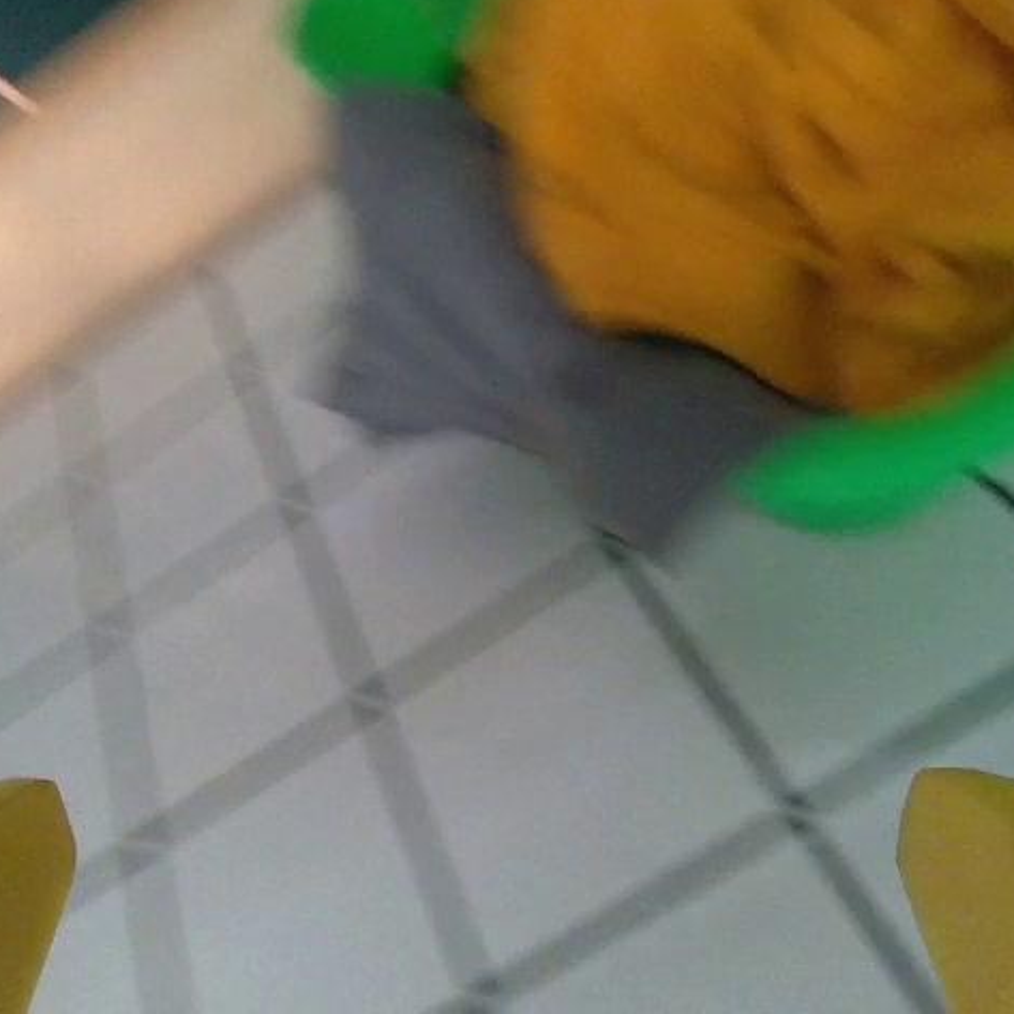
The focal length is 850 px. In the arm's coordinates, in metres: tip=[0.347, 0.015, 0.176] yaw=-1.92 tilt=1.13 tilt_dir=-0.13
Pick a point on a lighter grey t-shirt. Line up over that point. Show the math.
Lighter grey t-shirt: pixel (509, 348)
Where the gripper would land: (761, 976)
Gap right in the image ≈ -0.013 m
Gap up in the image ≈ 0.127 m
Image right, in the arm's axes = (cos(yaw), sin(yaw)) = (cos(-1.92), sin(-1.92)) = (-0.342, -0.940)
Image up, in the arm's axes = (-sin(yaw), cos(yaw)) = (0.940, -0.342)
Move = gap right × image right + gap up × image up = -0.013 × (-0.342, -0.940) + 0.127 × (0.940, -0.342) = (0.124, -0.031) m
New position = tip + move = (0.347, 0.015) + (0.124, -0.031) = (0.471, -0.016) m
Length of the move = √(0.124² + (-0.031)²) = 0.128 m
Lined up before moving (within 0.02 m)? 0.128 ≥ 0.02, so no
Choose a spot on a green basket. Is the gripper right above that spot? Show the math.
Green basket: pixel (914, 436)
Where the gripper would land: (761, 976)
Gap right in the image ≈ 0.063 m
Gap up in the image ≈ 0.077 m
Image right, in the arm's axes = (cos(yaw), sin(yaw)) = (cos(-1.92), sin(-1.92)) = (-0.342, -0.940)
Image up, in the arm's axes = (-sin(yaw), cos(yaw)) = (0.940, -0.342)
Move = gap right × image right + gap up × image up = 0.063 × (-0.342, -0.940) + 0.077 × (0.940, -0.342) = (0.051, -0.086) m
New position = tip + move = (0.347, 0.015) + (0.051, -0.086) = (0.398, -0.071) m
Length of the move = √(0.051² + (-0.086)²) = 0.100 m
Lined up (within 0.02 m)? 0.100 ≥ 0.02, so no
